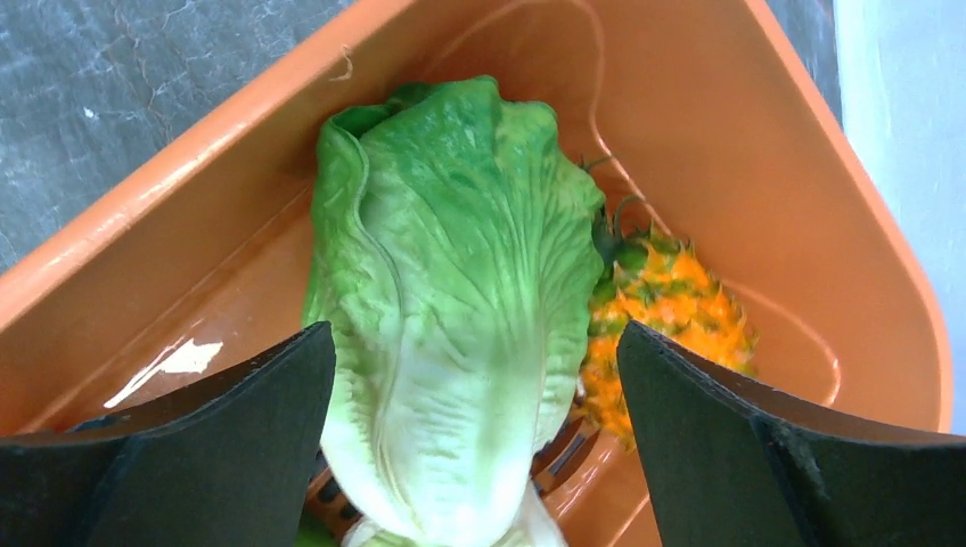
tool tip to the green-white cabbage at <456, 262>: 1.0 in
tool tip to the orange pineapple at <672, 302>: 4.4 in
